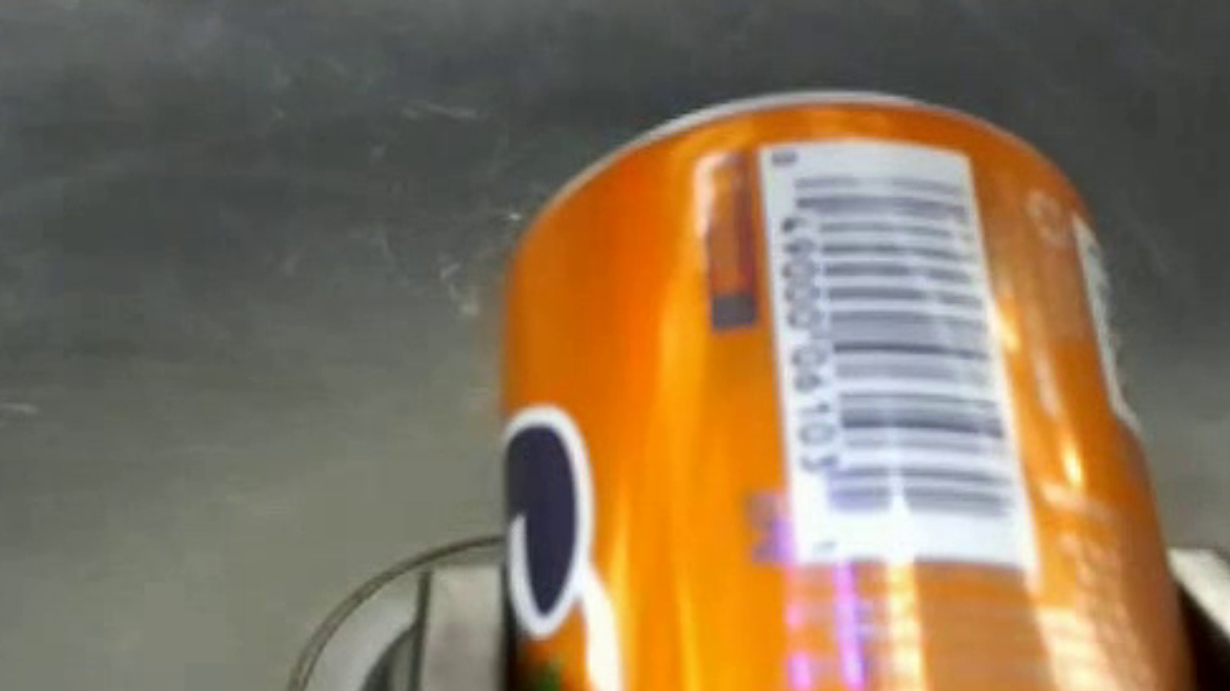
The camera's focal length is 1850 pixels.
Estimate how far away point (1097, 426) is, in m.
0.15
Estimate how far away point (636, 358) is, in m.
0.15
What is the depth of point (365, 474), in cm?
35.8
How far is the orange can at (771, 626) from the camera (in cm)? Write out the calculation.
Physical span ≈ 5.3 cm
Endpoints: (509, 685), (1161, 540)
Apparent span = √((1161 − 509)² + (685 − 540)²) = 668 px
Distance from the camera = focal length × physical span / apparent span = 1850 × 5.3 / 668 = 14.7 cm
